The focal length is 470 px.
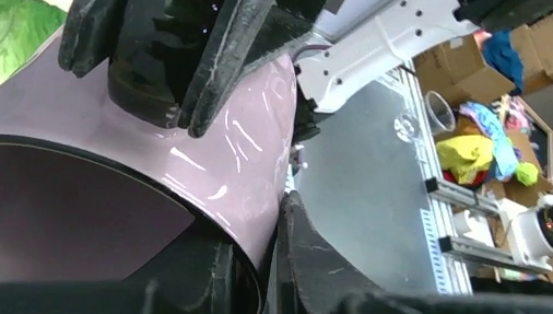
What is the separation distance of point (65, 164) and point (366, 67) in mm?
419

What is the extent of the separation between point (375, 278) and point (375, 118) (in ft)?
1.104

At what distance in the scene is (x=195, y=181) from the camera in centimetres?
9.8

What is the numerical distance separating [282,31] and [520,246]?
110.0cm

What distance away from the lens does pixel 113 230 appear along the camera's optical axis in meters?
0.161

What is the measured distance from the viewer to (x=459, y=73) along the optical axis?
9.218 ft

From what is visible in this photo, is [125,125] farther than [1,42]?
No

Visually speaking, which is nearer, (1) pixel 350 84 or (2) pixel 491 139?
(1) pixel 350 84

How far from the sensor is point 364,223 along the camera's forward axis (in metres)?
0.800

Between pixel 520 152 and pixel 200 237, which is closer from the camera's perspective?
pixel 200 237

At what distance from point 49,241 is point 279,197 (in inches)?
3.14

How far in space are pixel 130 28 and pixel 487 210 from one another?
3.734 ft

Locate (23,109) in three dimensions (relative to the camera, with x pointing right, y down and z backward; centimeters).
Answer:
(-5.2, -1.0, -9.5)

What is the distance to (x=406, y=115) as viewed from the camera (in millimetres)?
1032

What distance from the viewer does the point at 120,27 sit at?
0.082m

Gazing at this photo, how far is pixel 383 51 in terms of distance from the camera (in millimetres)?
509

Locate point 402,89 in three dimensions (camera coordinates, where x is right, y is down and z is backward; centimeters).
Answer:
(28.9, -15.7, -109.8)

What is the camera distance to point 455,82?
2.817 meters

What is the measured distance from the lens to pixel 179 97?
0.080 m

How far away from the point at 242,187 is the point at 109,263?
2.92 inches

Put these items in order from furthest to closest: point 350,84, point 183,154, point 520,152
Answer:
point 520,152 > point 350,84 > point 183,154

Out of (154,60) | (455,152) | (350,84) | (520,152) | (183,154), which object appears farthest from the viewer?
(520,152)

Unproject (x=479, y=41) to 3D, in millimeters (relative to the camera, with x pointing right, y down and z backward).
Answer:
(1256, -722, -2962)
